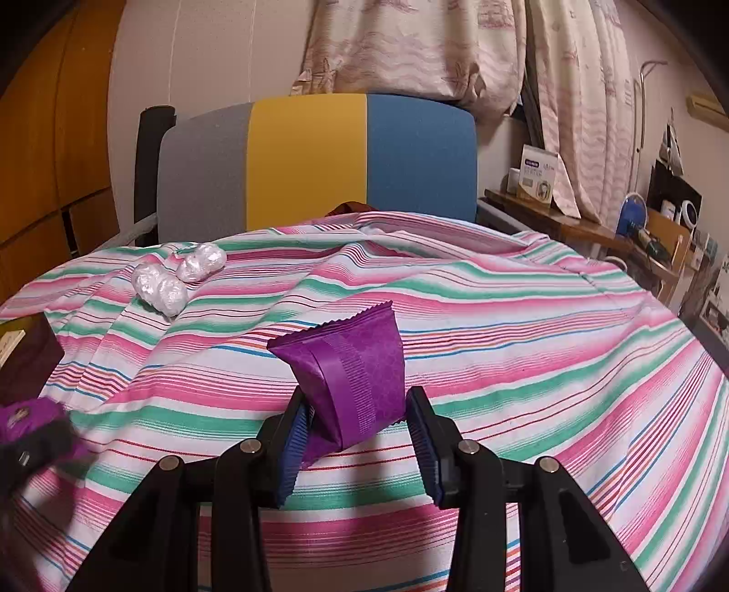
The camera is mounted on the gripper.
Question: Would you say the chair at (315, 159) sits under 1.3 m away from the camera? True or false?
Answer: true

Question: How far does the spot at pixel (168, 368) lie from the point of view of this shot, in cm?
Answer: About 15.1 cm.

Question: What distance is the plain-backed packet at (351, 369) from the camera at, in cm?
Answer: About 9.5 cm.

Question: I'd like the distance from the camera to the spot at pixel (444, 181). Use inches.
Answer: About 31.0 in.

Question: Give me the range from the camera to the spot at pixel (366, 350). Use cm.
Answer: Roughly 10.0 cm from the viewpoint.

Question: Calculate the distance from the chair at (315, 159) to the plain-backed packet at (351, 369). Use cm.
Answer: About 82.4 cm.

